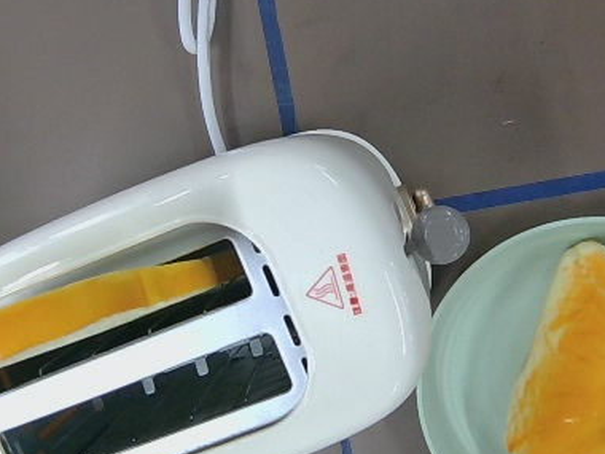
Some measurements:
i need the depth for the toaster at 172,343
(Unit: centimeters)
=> 30.5 centimeters
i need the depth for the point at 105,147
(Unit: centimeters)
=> 46.3 centimeters
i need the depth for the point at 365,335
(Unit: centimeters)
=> 28.8 centimeters
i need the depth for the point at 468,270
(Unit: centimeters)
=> 41.1 centimeters
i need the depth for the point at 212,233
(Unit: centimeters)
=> 29.6 centimeters
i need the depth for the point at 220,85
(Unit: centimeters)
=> 44.7 centimeters
